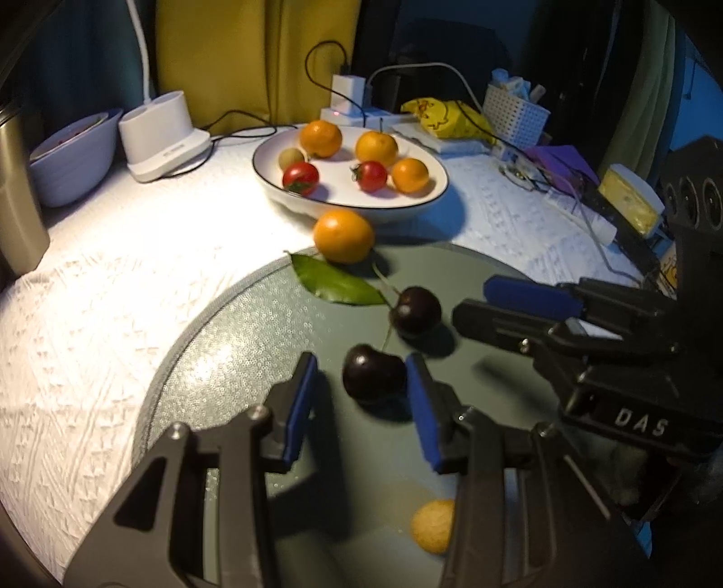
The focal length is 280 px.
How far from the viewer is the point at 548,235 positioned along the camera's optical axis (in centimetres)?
25.4

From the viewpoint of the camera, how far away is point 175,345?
12.3 centimetres

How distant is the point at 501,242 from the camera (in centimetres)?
22.9

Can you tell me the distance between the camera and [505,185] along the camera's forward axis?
0.313 meters

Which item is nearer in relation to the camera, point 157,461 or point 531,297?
point 157,461

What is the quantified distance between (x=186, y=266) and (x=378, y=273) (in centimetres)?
12.8

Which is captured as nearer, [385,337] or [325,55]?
[385,337]

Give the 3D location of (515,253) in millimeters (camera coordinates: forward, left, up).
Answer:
(221, -141, 35)

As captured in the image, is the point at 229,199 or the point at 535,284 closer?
the point at 535,284

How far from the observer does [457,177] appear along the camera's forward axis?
0.299m

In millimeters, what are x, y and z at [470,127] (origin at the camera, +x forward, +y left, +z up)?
(324, -160, 238)

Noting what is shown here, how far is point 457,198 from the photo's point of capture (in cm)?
26.4

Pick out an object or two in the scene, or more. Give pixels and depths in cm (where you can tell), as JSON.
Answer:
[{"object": "white plate", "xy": [433, 192]}, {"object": "pale bowl", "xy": [75, 156]}, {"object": "yellow bag", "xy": [445, 118], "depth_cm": 31.1}, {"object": "grey round mat", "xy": [235, 362], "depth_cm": 12.5}, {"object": "green leaf", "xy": [334, 282], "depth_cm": 16.3}, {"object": "orange", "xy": [344, 235], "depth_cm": 15.7}]

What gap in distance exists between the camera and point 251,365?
12.6cm

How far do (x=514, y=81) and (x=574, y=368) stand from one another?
50.4 centimetres

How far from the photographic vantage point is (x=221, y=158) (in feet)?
0.849

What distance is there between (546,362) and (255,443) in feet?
0.328

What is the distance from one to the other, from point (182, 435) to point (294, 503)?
5.9cm
